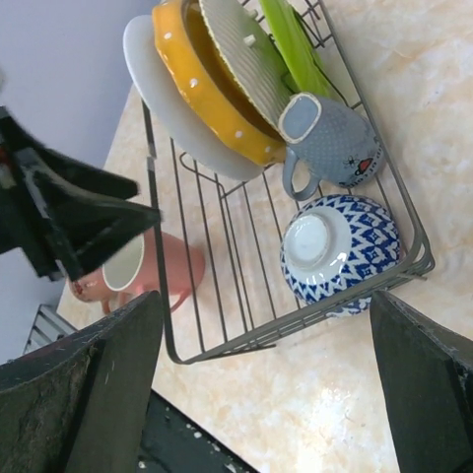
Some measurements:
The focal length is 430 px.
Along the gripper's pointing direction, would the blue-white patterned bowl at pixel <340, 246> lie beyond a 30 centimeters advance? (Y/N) N.
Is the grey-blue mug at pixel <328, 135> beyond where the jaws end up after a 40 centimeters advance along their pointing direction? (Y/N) N.
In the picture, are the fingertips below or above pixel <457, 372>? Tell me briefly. In the picture, the fingertips are above pixel <457, 372>.
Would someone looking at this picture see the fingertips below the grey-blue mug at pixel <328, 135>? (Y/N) Y.
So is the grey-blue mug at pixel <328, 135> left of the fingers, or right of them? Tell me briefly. Right.
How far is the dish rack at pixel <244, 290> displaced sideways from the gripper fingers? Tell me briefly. About 3.4 centimeters left, I think.
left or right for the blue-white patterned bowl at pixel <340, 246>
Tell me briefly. Right, judging by the image.
